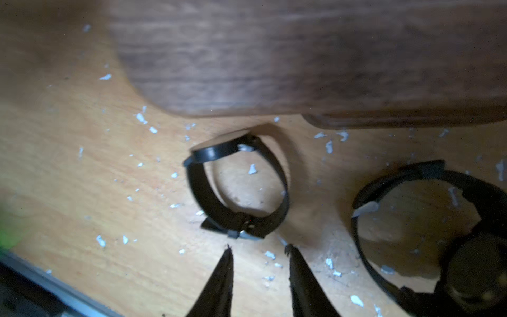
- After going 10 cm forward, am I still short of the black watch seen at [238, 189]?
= no
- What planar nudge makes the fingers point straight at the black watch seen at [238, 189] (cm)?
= left 1.5, up 0.6
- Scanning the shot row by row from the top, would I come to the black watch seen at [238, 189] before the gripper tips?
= yes
